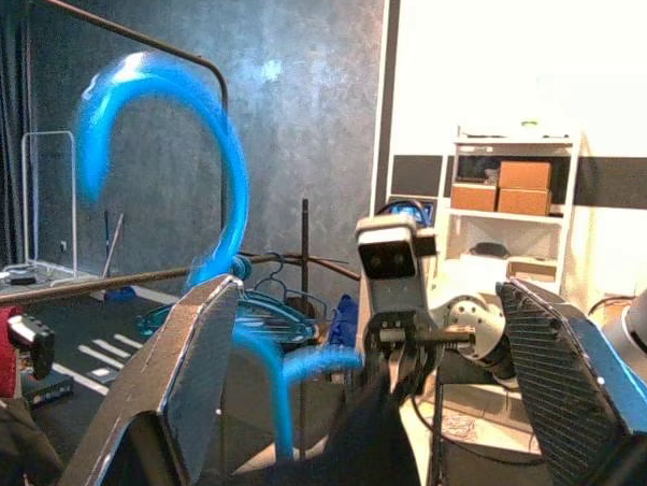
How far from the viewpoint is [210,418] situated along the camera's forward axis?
0.082 meters

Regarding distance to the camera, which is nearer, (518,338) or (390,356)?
(518,338)

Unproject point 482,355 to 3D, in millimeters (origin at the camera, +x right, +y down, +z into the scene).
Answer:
(150, 106, 408)

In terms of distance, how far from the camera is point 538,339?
0.298 feet

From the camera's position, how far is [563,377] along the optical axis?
0.080 m

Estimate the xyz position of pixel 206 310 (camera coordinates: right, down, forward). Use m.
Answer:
(-0.024, 0.013, 0.089)

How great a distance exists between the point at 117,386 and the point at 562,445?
0.079 meters

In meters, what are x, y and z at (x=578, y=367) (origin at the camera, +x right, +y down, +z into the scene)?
(0.045, 0.022, 0.076)

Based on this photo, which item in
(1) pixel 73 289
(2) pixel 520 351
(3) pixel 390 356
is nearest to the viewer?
(2) pixel 520 351

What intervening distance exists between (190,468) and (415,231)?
257mm

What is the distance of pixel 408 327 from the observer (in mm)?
333

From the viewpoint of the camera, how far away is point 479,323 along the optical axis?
40.5cm

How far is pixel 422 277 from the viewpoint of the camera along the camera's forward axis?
0.326 metres

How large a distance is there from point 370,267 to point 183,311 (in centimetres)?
24.5

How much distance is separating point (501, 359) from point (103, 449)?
40.9 centimetres

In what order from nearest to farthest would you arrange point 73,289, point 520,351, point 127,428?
point 127,428 → point 520,351 → point 73,289

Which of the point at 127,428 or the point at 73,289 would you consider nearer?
the point at 127,428

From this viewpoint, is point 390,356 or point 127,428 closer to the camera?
point 127,428

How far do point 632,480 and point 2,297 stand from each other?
2.360 ft

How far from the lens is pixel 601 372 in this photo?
0.072m

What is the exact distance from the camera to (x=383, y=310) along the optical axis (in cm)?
34.3

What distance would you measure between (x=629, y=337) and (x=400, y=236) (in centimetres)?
19.4

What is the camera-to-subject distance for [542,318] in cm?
9.0
